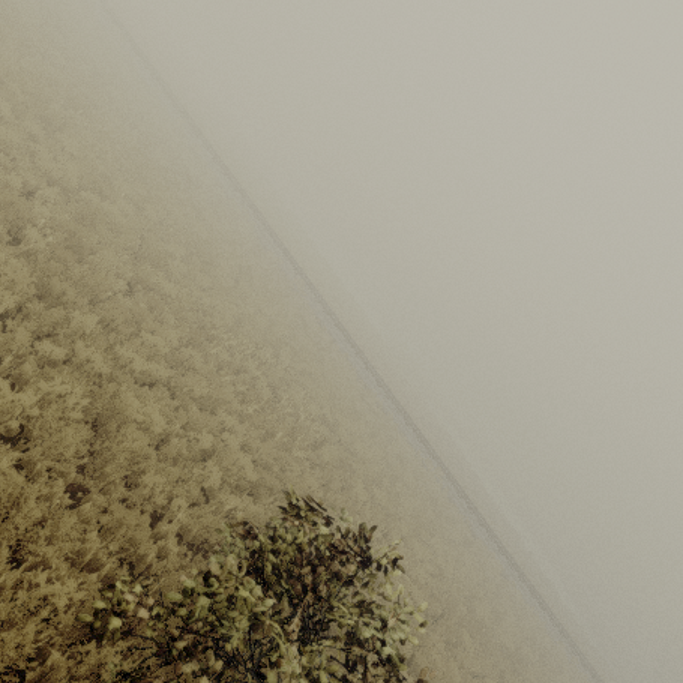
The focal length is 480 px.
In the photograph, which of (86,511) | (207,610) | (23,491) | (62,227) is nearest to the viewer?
(207,610)

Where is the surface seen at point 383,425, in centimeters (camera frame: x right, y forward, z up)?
(223, 2439, -426)

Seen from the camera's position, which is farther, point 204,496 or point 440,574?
point 440,574

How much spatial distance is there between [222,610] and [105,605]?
125cm

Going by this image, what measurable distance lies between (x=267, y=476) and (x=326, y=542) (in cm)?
553

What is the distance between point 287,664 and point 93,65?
79.4 feet

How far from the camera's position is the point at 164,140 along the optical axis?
24.3m

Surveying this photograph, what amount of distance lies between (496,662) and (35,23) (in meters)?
26.9

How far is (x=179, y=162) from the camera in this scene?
22.4 m

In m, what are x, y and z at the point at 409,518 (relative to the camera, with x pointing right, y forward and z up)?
(2.59, 17.89, -6.62)

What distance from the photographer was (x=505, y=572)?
2753 centimetres

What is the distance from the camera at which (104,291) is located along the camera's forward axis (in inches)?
389

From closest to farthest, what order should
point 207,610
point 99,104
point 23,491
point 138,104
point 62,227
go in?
point 207,610 → point 23,491 → point 62,227 → point 99,104 → point 138,104

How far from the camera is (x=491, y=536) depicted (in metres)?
29.4

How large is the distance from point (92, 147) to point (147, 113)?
10615mm

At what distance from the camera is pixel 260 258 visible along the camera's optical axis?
83.0 feet

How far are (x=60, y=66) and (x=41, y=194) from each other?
1032 cm

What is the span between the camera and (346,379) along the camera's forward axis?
2543 cm

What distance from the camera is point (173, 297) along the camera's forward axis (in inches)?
504

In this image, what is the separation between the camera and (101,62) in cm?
2287

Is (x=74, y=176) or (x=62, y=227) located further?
(x=74, y=176)

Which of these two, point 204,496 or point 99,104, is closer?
point 204,496
